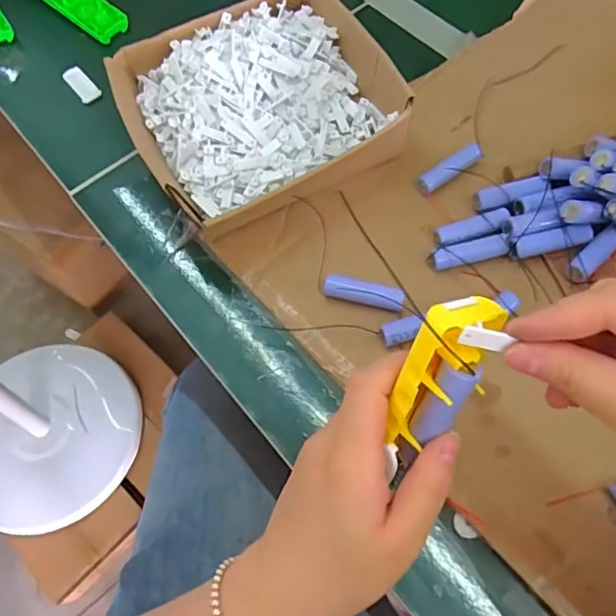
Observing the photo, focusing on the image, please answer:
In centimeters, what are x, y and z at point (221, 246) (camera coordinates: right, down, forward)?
(-7.8, -5.5, 48.1)

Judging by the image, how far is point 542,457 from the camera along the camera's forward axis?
15.42 inches

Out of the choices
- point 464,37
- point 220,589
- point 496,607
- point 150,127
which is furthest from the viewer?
point 464,37

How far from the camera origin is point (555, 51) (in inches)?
22.08

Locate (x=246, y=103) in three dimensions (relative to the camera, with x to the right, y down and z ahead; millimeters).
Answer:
(-58, -192, 499)

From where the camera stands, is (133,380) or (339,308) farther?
(133,380)

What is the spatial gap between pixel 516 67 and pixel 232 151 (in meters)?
0.306

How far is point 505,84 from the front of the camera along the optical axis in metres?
0.544

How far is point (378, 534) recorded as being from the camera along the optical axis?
0.248 m

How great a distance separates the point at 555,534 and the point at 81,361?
0.984m

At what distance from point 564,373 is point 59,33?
63.9 cm

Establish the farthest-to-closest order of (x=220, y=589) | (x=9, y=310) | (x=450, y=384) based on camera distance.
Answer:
(x=9, y=310)
(x=220, y=589)
(x=450, y=384)

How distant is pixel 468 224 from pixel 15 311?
3.917 feet

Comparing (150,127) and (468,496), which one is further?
(150,127)

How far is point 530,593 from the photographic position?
0.364 metres

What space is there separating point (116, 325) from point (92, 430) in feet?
0.742

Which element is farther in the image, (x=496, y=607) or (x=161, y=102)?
(x=161, y=102)

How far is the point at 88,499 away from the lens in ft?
3.285

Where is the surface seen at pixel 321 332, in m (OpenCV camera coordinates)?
(0.011, 0.020, 0.449)

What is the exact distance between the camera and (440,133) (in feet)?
1.719

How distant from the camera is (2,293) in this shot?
1.284 m

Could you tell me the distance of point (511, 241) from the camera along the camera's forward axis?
0.448 m

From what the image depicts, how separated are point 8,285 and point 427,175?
3.802 feet
